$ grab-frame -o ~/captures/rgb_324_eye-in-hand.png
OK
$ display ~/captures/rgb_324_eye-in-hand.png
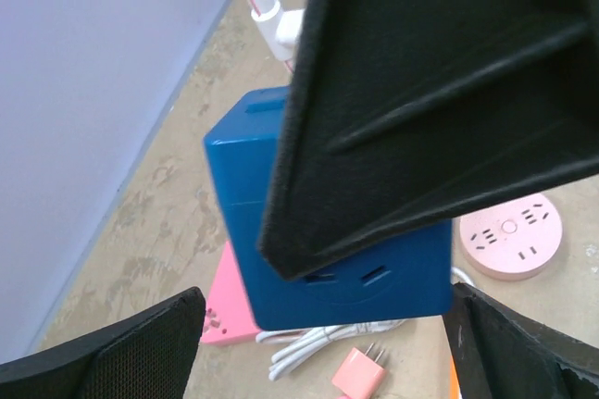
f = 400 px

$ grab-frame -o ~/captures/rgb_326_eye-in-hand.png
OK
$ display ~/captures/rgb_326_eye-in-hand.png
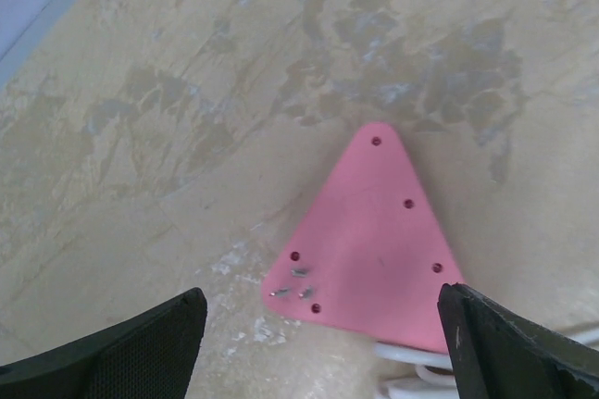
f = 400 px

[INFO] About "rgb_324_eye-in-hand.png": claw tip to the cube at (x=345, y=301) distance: 4.1 centimetres
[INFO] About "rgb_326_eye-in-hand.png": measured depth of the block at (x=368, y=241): 24.2 centimetres
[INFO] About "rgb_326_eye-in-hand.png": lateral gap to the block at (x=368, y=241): 1.9 centimetres to the right
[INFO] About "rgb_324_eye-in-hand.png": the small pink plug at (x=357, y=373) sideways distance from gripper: 1.5 centimetres to the right
